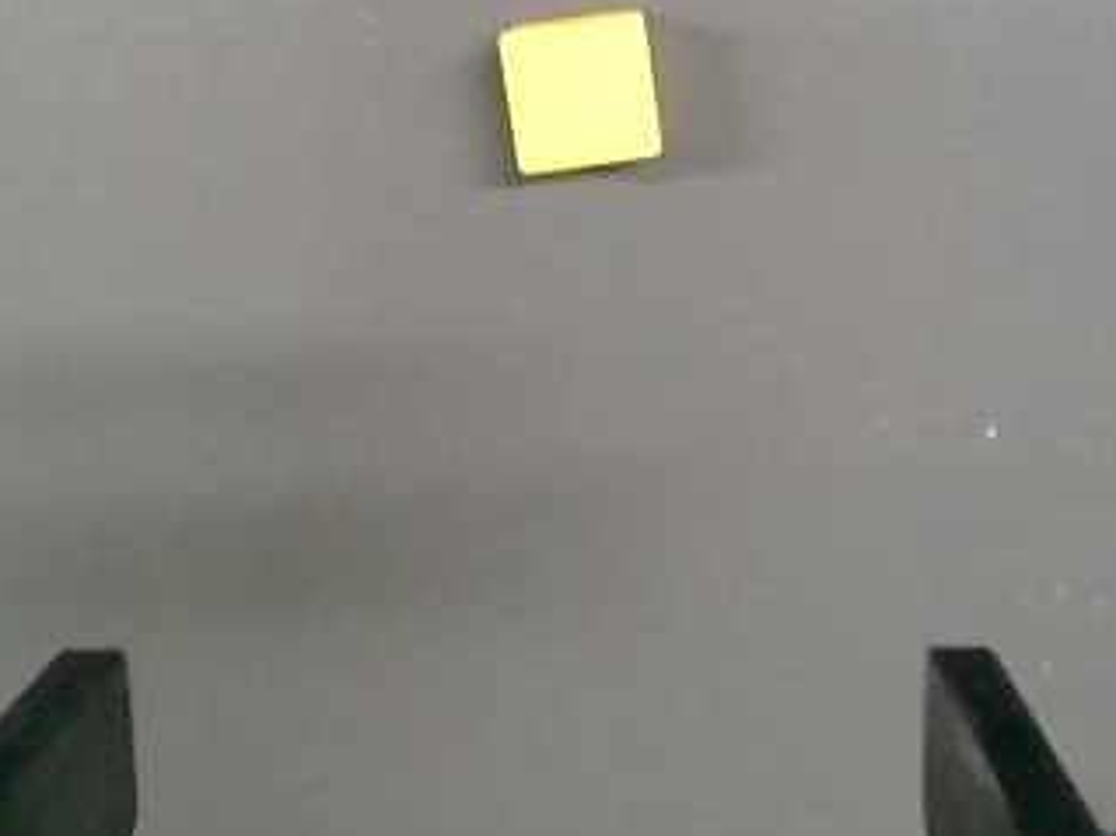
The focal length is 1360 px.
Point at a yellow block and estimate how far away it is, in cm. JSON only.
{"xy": [575, 75], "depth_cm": 46.7}
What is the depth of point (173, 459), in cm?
55.1
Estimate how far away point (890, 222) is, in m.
0.524
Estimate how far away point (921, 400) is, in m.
0.537
